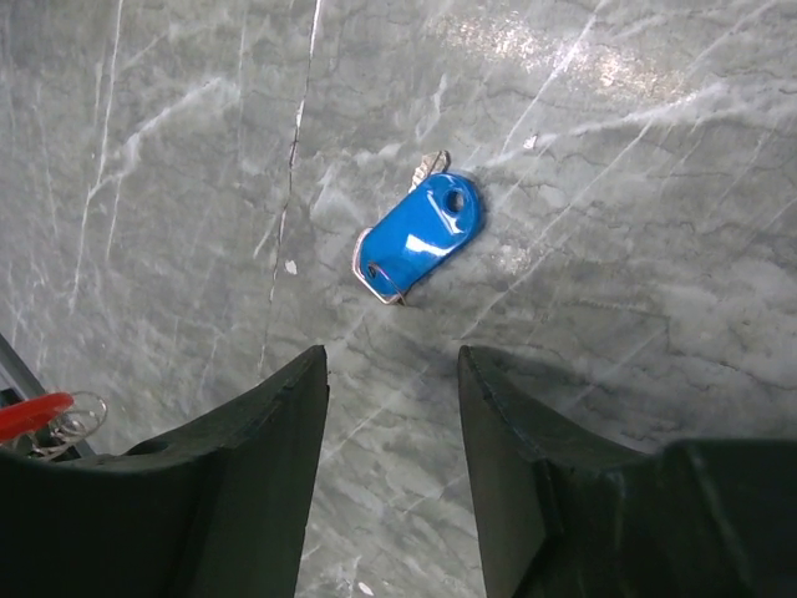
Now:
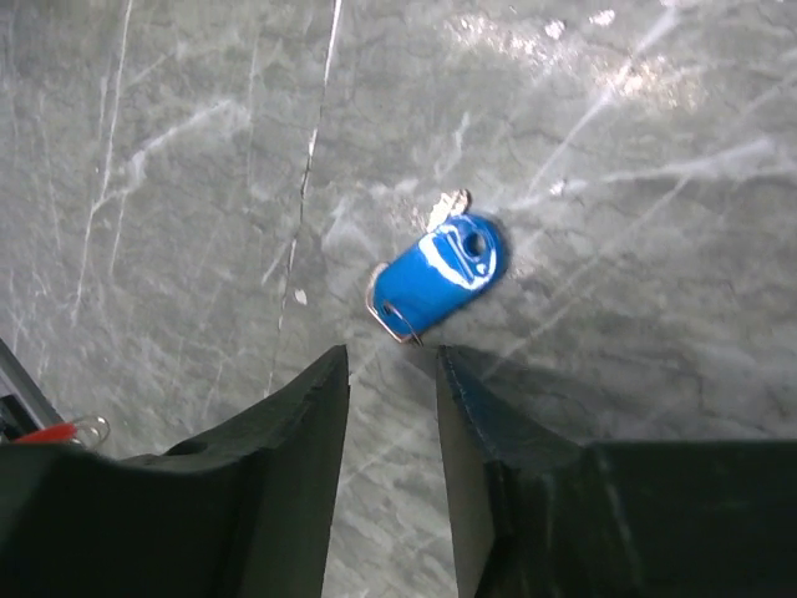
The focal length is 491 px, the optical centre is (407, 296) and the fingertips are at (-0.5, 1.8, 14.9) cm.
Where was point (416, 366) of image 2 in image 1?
[402, 327]
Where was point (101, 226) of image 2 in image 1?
[97, 211]
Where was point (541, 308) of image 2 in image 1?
[517, 260]
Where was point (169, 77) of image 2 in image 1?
[162, 59]
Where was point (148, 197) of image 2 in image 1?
[143, 179]
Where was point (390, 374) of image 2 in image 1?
[377, 337]
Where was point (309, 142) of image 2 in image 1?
[296, 114]
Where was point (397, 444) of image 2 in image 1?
[385, 407]
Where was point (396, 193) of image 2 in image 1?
[380, 158]
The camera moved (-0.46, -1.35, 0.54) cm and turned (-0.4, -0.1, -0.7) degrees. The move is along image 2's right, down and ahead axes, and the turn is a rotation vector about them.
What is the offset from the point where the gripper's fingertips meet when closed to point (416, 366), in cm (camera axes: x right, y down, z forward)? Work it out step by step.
In image 1: (402, 327)
Lens distortion: small
Without the rotation = (402, 327) rotated by (0.4, 0.1, 0.7) degrees = (403, 324)
Disparity in y = 324 - 366 = -42 px
Pixels from centre = 324 - 296 = 28 px
Depth = (focal length · move down - pixels from centre · move ahead) / disparity = (491 · (-1.35) - 28 · 0.54) / (-42) = (-662.85 - 15.12) / (-42) = -677.97 / (-42) = 16.1 cm
Right of the camera = (x - centre x) · depth / focal length = (416 - 407) · 16.1 / 491 = 0.3 cm
Down from the camera = (y - centre y) · depth / focal length = (366 - 296) · 16.1 / 491 = 2.3 cm
Offset = (right, down, depth) - fingertips = (0.3, 2.3, 16.1) - (-0.5, 1.8, 14.9) = (0.8, 0.5, 1.2) cm
Between the fingers? maybe
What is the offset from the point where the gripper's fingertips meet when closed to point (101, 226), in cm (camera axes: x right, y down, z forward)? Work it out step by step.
In image 1: (97, 211)
Lens distortion: small
Without the rotation = (97, 211) rotated by (0.4, 0.1, 0.7) degrees = (99, 204)
Disparity in y = 204 - 226 = -22 px
Pixels from centre = 204 - 296 = -92 px
Depth = (focal length · move down - pixels from centre · move ahead) / disparity = (491 · (-1.35) - (-92) · 0.54) / (-22) = (-662.85 - (-49.68)) / (-22) = -613.17 / (-22) = 27.9 cm
Right of the camera ≈ -17.6 cm
Down from the camera ≈ -4.0 cm
Offset = (right, down, depth) - fingertips = (-17.6, -4.0, 27.9) - (-0.5, 1.8, 14.9) = (-17.1, -5.8, 13.0) cm
Between the fingers? no
